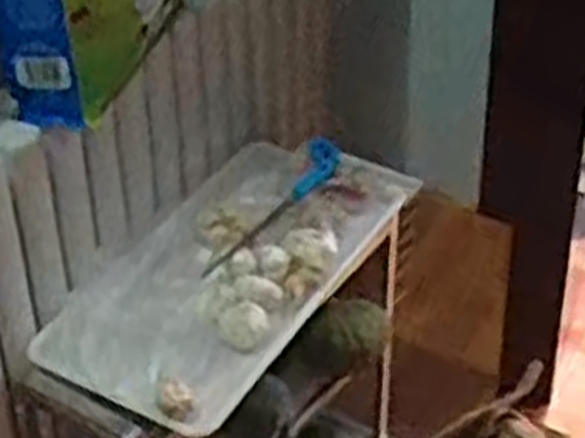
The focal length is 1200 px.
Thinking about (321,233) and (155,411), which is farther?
(321,233)

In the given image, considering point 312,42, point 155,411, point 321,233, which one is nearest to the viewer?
point 155,411

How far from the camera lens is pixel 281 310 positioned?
133.7 centimetres

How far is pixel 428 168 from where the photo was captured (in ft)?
9.378

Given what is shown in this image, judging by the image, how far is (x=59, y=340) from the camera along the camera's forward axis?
4.166 feet

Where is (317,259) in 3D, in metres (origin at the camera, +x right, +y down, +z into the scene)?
(0.029, 0.047, 1.383)

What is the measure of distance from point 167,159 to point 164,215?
0.223ft

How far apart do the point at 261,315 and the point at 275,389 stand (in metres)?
0.188

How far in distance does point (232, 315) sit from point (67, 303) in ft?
0.615

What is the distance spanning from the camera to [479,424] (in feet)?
5.607

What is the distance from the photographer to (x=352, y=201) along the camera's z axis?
1.485m

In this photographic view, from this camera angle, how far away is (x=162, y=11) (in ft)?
4.264

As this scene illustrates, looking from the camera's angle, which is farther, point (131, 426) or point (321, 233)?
point (321, 233)

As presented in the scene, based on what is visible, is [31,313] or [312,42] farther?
[312,42]

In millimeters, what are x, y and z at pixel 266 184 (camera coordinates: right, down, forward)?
(-33, -44, 1513)

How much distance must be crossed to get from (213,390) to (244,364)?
0.059 meters

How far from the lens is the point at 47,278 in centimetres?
132.3

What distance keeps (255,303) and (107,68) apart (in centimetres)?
30.4

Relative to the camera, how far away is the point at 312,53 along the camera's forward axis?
1.700 metres

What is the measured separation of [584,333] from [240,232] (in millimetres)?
969

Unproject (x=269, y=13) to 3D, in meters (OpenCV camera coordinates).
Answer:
(-0.031, -0.273, 1.579)

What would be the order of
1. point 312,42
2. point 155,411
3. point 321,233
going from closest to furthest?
point 155,411
point 321,233
point 312,42

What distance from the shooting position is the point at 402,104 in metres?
2.683
